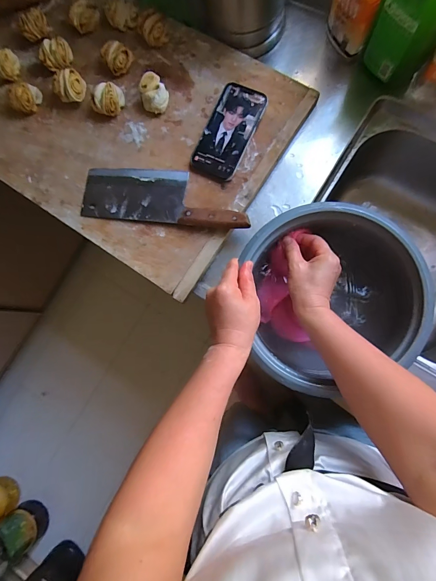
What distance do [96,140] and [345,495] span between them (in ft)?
2.111

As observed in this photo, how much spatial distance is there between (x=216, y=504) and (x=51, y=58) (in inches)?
29.90

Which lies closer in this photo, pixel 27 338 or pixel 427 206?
pixel 427 206

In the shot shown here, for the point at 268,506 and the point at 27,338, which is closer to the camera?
the point at 268,506

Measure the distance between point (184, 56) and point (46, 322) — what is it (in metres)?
1.219

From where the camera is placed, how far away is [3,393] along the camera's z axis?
138.3 cm

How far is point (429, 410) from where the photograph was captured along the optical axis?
0.293 m

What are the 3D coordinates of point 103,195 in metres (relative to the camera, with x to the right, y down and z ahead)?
(-0.205, -0.169, 0.565)

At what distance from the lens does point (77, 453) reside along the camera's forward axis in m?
1.400

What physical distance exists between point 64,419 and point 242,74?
1487 millimetres

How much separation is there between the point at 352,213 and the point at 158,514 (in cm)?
40.6

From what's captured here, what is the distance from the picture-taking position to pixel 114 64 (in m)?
0.567

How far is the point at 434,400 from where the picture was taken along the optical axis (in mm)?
298

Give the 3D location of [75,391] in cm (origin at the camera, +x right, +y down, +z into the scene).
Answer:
(-64.1, 45.6, 142.6)

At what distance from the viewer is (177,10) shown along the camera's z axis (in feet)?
2.035

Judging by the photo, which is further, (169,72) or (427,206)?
(427,206)

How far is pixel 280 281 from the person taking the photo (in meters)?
0.492

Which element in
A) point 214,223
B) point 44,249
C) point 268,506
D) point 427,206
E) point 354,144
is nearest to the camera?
point 268,506

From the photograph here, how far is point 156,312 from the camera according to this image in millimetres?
1273

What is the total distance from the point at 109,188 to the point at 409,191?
65.0 centimetres

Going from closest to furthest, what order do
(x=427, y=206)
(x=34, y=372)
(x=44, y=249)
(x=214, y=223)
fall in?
1. (x=214, y=223)
2. (x=427, y=206)
3. (x=44, y=249)
4. (x=34, y=372)

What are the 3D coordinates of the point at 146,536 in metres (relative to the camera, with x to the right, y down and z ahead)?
(-0.058, 0.200, 0.256)

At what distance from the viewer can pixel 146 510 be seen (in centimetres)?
26.7
